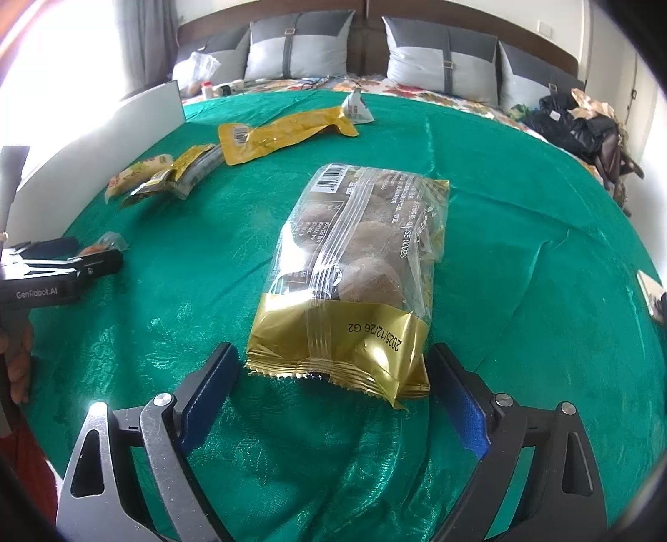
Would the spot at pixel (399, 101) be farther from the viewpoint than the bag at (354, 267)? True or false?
true
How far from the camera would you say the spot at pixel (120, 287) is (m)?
About 0.142 metres from the camera.
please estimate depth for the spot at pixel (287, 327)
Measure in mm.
It's roughly 88 millimetres from the lens.
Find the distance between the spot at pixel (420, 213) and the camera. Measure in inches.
Looks like 4.3 inches.
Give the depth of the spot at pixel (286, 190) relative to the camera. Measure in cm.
I'd estimate 20.0 centimetres.
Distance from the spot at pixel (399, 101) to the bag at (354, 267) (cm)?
I get 48.0 centimetres.
